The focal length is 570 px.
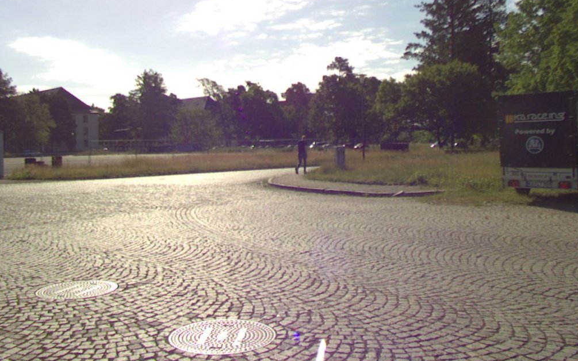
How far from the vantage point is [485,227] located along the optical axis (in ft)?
29.4

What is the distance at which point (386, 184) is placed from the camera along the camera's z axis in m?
16.9

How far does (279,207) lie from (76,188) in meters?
10.3

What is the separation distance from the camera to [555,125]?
1245 cm

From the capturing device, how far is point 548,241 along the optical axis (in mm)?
7730

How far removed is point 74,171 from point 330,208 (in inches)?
882

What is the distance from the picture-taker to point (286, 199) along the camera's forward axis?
14.1m

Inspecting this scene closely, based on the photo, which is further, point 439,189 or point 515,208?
point 439,189

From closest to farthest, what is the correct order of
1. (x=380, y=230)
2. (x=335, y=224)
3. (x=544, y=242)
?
1. (x=544, y=242)
2. (x=380, y=230)
3. (x=335, y=224)

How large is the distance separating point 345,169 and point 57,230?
1296 cm

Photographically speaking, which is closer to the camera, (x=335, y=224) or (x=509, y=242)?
(x=509, y=242)

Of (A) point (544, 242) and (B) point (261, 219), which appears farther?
(B) point (261, 219)

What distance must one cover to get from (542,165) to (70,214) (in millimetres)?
10012

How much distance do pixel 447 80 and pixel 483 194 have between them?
59.2 meters

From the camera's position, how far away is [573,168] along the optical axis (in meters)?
12.4

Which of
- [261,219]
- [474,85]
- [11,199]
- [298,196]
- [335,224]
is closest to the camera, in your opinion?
[335,224]

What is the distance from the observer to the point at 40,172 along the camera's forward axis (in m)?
30.6

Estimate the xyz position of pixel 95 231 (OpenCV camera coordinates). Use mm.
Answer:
(-3202, 831, 9363)

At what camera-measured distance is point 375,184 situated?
1716cm

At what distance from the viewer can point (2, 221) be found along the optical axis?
10718 millimetres

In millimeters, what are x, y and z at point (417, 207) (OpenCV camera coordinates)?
(2525, 503, 11653)

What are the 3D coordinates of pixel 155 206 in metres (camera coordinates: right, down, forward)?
(-3.15, 0.58, 13.36)

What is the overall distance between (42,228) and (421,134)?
74.2 metres
